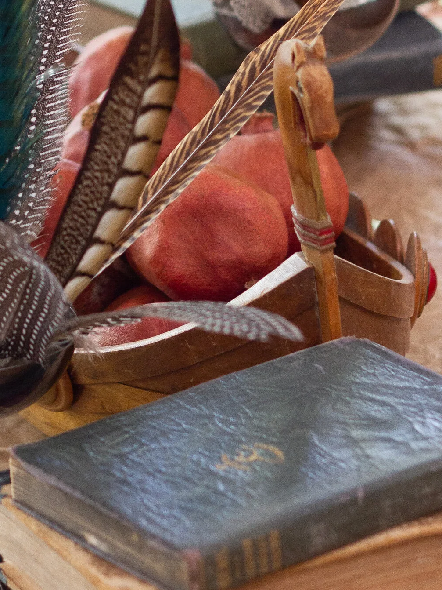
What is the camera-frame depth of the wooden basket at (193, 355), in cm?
152.2
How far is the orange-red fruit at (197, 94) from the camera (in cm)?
172.7
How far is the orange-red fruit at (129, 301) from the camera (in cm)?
155.6
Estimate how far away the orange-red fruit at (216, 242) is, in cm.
157.5
